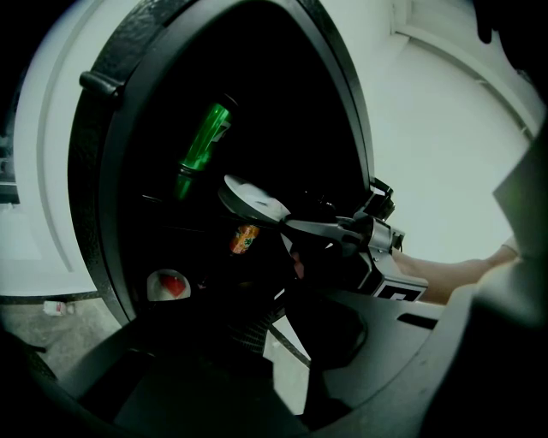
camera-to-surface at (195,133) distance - 14 cm
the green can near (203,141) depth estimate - 14 cm
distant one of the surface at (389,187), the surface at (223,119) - the surface at (389,187)
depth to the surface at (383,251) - 11 cm
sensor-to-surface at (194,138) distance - 14 cm
